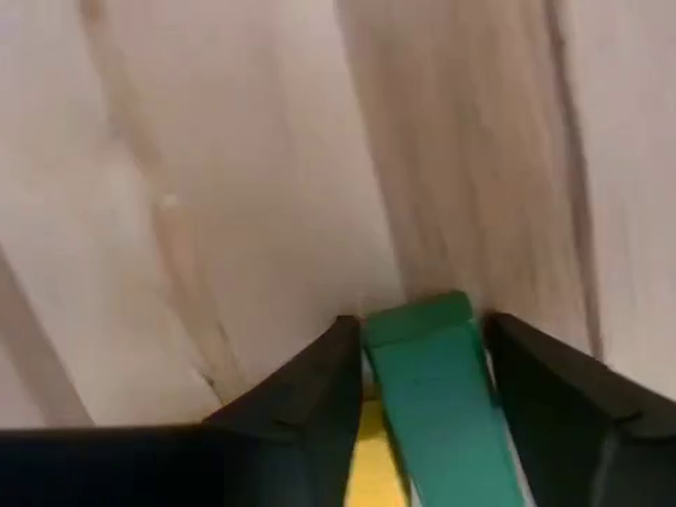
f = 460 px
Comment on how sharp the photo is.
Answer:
The photo is soft and blurry, with little fine detail.
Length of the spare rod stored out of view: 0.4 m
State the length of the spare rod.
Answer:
The spare rod is 0.4 m long.
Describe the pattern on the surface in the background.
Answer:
It has a wood-like grain with pale and darker brown streaks.
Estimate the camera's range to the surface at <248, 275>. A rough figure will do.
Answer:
around 0.11 m
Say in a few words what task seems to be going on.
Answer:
Gripping or placing a green block
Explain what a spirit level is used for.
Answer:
A spirit level is used to check whether a surface is perfectly horizontal or vertical.
